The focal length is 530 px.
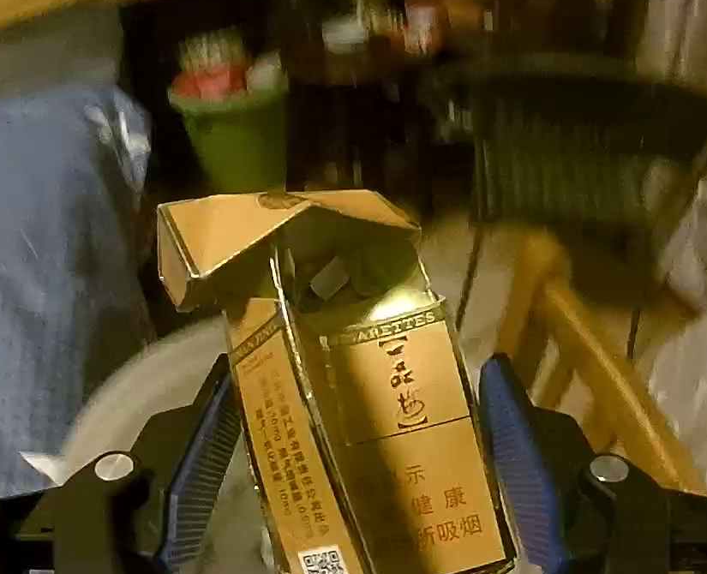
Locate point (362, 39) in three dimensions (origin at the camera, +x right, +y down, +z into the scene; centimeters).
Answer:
(1.7, -47.6, 94.1)

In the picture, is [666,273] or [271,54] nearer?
[666,273]

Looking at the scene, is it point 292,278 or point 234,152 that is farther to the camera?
point 234,152

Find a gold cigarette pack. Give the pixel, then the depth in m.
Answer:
(373, 418), 0.114 m

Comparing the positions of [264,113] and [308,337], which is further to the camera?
[264,113]

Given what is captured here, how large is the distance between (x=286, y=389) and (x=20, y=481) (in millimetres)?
270

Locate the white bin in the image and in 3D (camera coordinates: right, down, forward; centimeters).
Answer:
[124, 418], at (-14.1, 8.4, 30.0)

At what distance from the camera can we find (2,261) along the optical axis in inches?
16.65

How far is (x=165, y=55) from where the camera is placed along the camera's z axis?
1.16 m

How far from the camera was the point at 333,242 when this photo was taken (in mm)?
125

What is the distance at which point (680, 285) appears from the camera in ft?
3.14

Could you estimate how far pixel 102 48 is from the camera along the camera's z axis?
39.83 inches

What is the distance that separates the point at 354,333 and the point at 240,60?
1223mm

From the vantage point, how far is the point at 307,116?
46.11 inches

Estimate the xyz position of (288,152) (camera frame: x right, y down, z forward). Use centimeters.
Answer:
(-16.3, -33.0, 127.4)

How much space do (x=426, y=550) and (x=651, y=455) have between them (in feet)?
0.72

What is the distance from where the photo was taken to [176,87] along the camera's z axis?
116.3 centimetres

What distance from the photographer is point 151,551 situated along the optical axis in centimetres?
6.8

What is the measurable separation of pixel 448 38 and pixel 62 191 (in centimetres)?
85.6
